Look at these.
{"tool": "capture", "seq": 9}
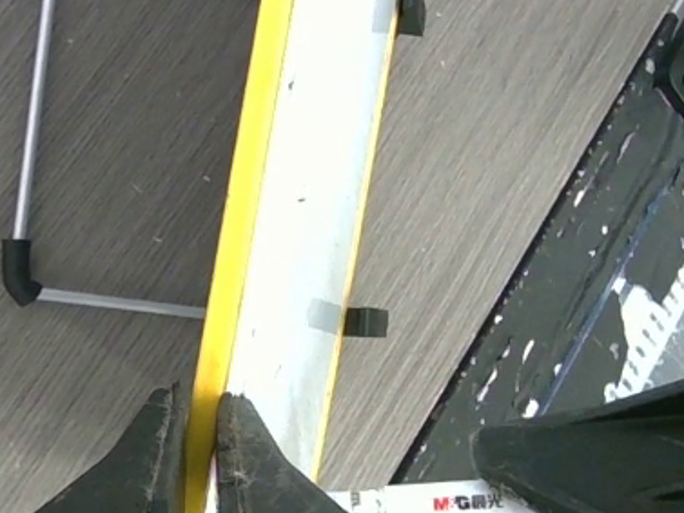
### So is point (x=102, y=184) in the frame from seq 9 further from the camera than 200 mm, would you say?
Yes

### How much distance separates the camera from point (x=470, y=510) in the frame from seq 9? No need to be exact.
178 mm

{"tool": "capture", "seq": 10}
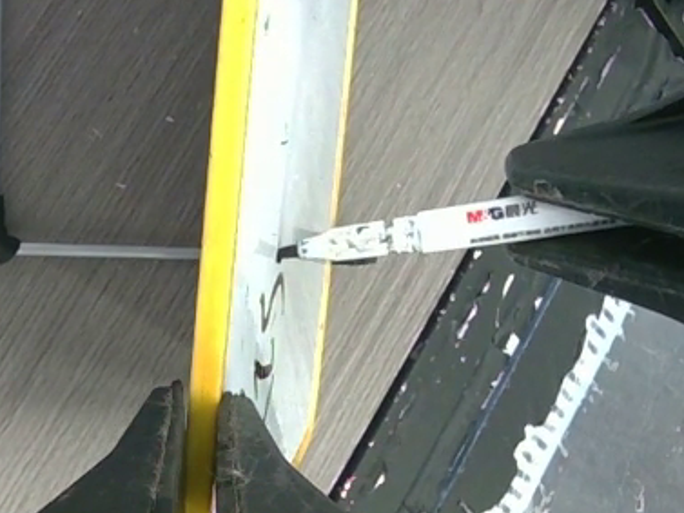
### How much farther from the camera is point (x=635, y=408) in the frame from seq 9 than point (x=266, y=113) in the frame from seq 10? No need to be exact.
36 mm

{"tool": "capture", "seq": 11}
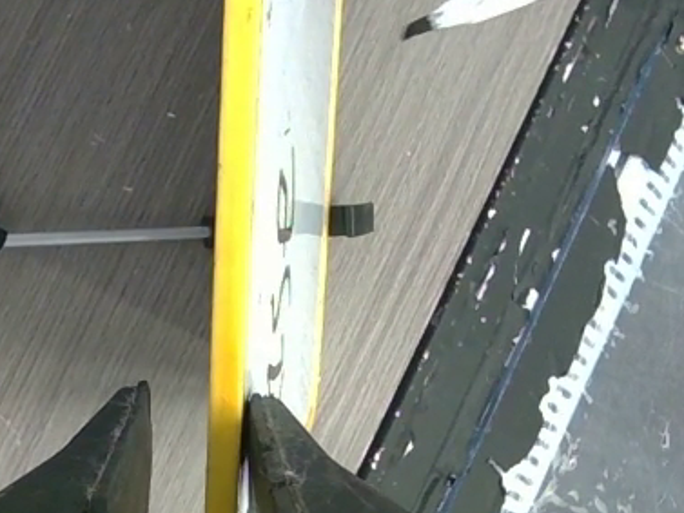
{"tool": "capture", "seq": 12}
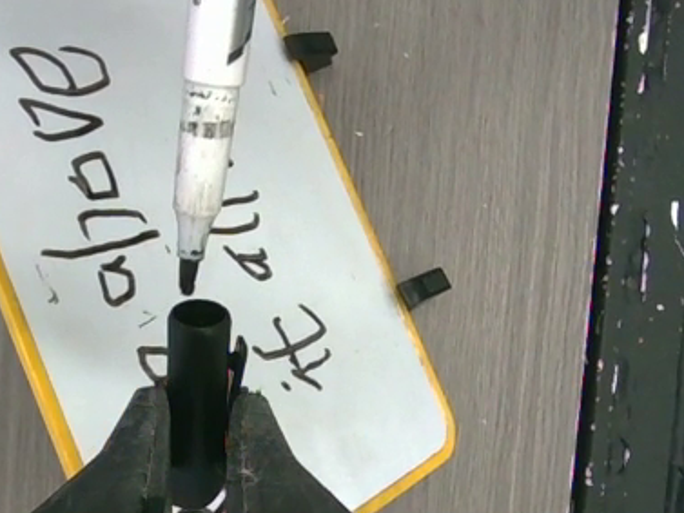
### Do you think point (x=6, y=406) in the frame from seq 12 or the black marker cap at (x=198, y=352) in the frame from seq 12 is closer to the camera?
The black marker cap at (x=198, y=352) in the frame from seq 12

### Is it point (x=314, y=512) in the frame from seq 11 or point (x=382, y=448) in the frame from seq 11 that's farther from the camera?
Point (x=382, y=448) in the frame from seq 11

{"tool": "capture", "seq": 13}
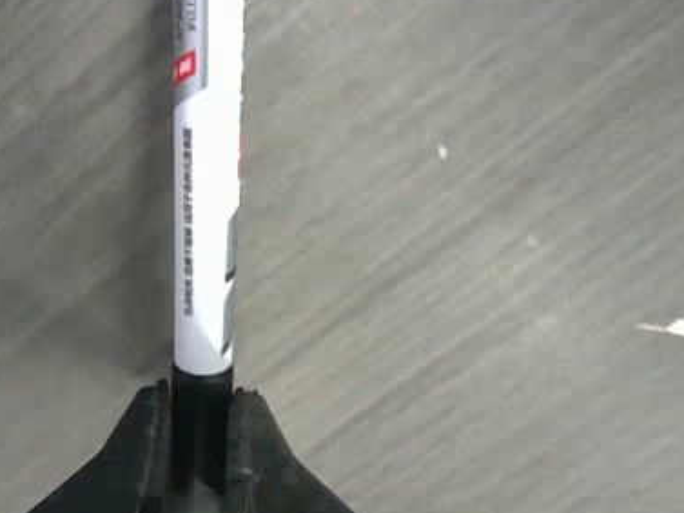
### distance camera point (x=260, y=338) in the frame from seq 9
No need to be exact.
166 mm

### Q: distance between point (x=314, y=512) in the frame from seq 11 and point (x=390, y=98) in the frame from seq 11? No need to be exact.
311 mm

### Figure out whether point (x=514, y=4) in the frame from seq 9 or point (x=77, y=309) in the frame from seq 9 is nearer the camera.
Point (x=77, y=309) in the frame from seq 9

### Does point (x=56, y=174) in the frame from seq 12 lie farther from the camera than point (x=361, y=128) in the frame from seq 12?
No

